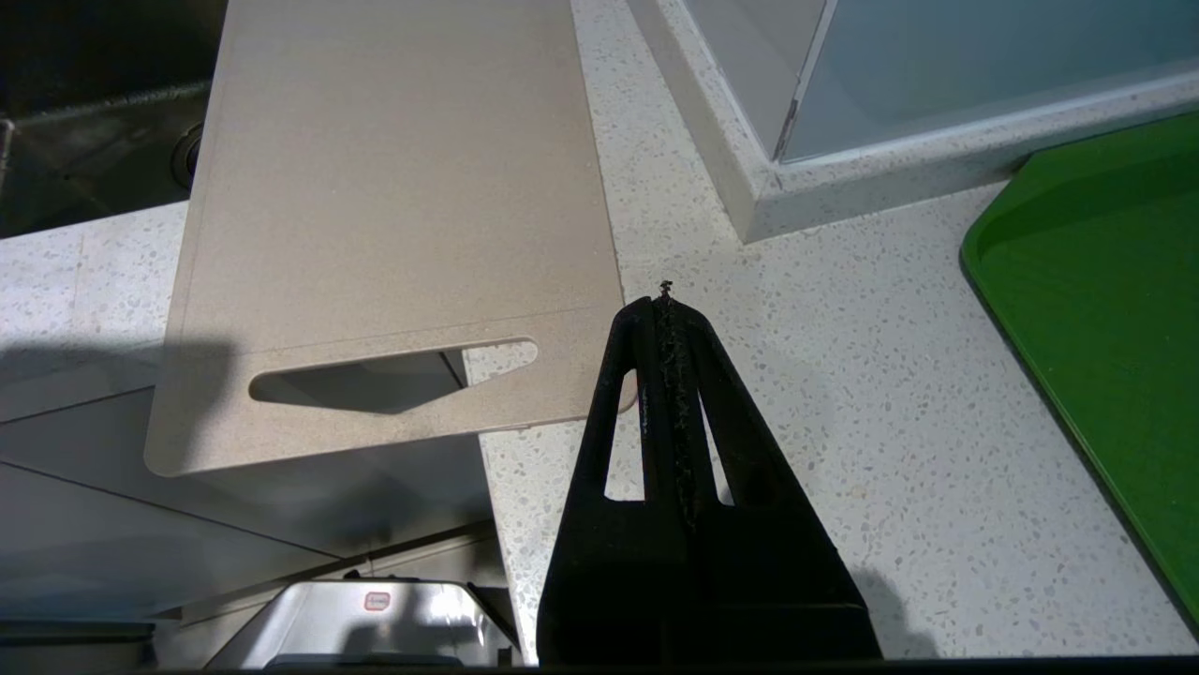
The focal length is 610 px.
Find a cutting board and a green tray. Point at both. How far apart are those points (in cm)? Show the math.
Cutting board: at (397, 232), depth ≈ 35.2 cm
Green tray: at (1080, 249), depth ≈ 34.3 cm
Gap in the image plane ≈ 39.3 cm
Depth gap = 35.2 − 34.3 = 0.9 cm
Distance = √(gap in the image plane² + depth gap²) = √(39.3² + 0.9²) = 39.3 cm
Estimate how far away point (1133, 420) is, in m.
0.297
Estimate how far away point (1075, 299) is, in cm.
33.0
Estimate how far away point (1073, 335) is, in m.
0.320
